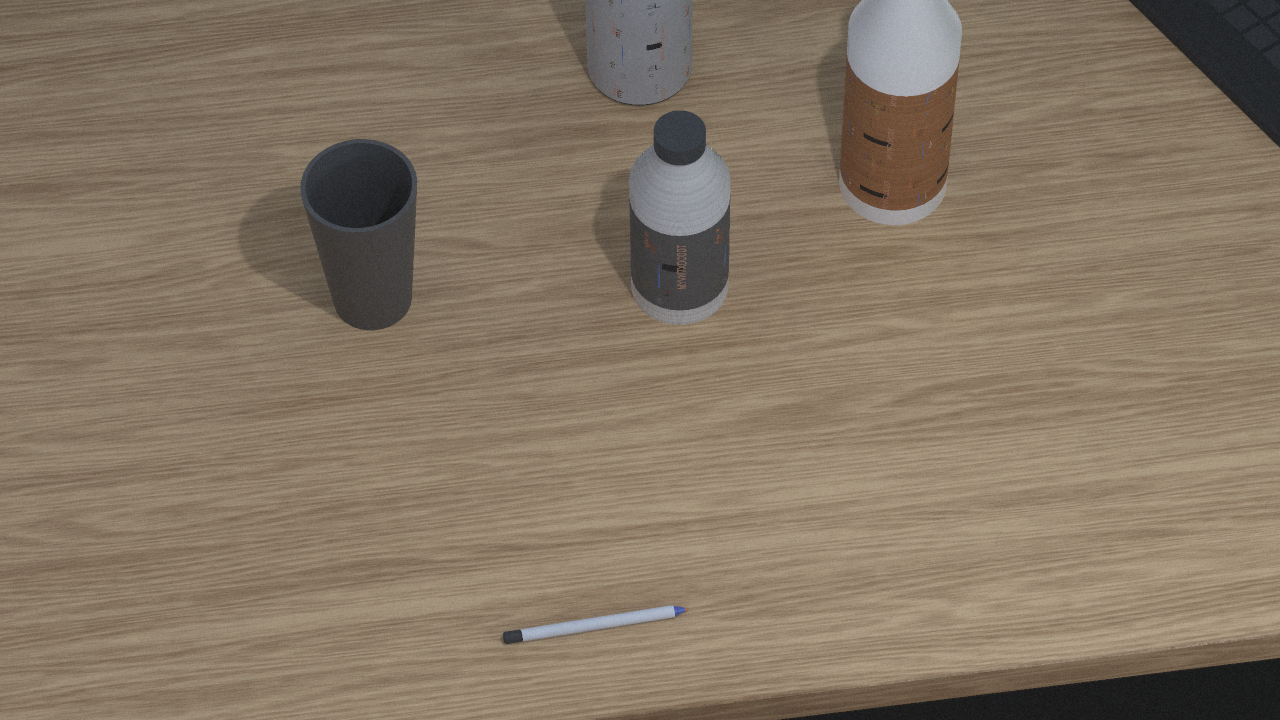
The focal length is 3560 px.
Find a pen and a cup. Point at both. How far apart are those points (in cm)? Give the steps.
Pen: pixel (592, 624), depth ≈ 201.3 cm
Cup: pixel (364, 228), depth ≈ 204.0 cm
Gap in the image plane ≈ 26.1 cm
Depth gap = 204.0 - 201.3 = 2.7 cm
Distance = √(gap in the image plane² + depth gap²) = √(26.1² + 2.7²) = 26.2 cm
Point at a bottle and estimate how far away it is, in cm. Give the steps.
Location: (679, 223)
Edge pixels: (630, 217), (729, 217)
Size in the image = 729 - 630 = 99 px
Physical size ≈ 5.8 cm
Depth = focal length · physical size / size in the image = 3560 · 5.8 / 99 = 208.6 cm
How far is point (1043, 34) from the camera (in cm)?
226.2
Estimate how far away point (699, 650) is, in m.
2.011
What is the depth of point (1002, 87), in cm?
223.8
